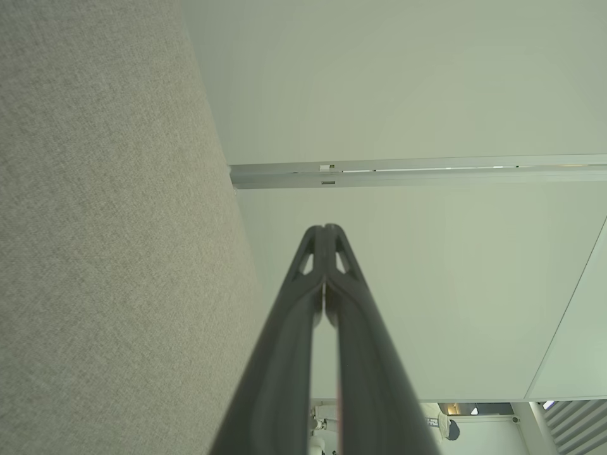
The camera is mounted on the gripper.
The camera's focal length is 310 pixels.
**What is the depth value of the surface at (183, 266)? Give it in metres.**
0.274 m

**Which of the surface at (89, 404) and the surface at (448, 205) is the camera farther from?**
the surface at (448, 205)

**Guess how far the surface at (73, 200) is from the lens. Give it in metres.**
0.166 m

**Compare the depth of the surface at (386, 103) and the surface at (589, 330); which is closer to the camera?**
the surface at (386, 103)

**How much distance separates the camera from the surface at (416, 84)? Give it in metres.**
0.603 m

